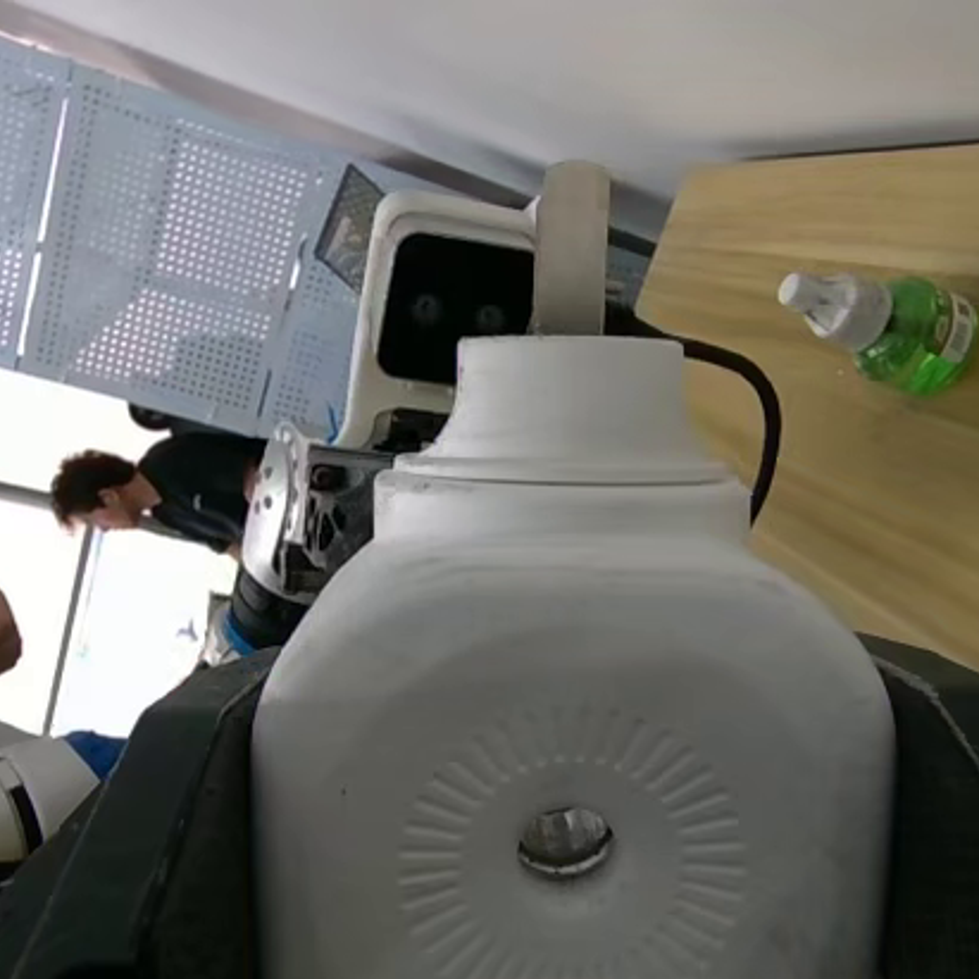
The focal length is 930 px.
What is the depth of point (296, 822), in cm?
7.7
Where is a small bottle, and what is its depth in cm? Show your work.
Pixel: (908, 332)
Edges: (781, 284), (970, 357)
Size in the image = √((970 - 781)² + (357 - 284)²) = 203 px
Actual size ≈ 8.0 cm
Depth = focal length × actual size / size in the image = 930 × 8.0 / 203 = 36.7 cm
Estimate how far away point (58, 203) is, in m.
1.389
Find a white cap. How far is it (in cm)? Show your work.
Pixel: (844, 308)
Edges: (779, 293), (887, 322)
Size in the image = √((887 - 779)² + (322 - 293)²) = 112 px
Actual size ≈ 4.5 cm
Depth = focal length × actual size / size in the image = 930 × 4.5 / 112 = 37.4 cm
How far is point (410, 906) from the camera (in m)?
0.079
